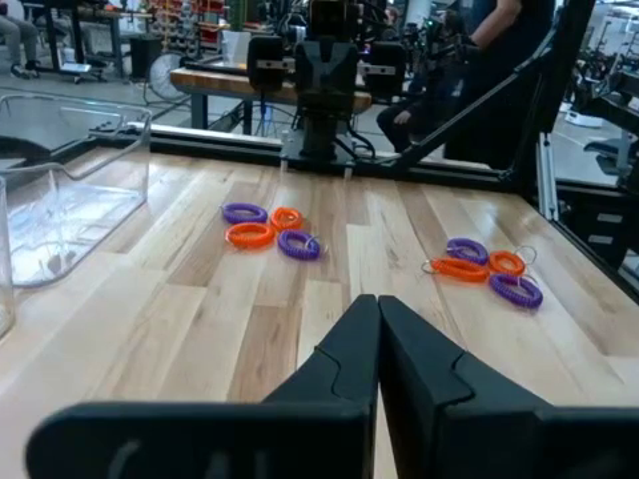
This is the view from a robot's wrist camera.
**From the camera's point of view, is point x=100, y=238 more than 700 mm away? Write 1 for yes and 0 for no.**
0

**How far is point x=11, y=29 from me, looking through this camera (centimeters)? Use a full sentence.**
From the viewpoint of this photo, point x=11, y=29 is 397.2 cm away.

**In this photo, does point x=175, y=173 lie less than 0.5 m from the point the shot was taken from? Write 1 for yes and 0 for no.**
0

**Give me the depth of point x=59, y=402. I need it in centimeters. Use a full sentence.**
From the viewpoint of this photo, point x=59, y=402 is 26.9 cm away.

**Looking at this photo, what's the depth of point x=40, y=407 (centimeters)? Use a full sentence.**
Along the camera's viewing axis, point x=40, y=407 is 26.4 cm out.

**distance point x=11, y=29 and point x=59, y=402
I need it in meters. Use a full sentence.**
From point x=11, y=29 to point x=59, y=402 it is 4.915 m.

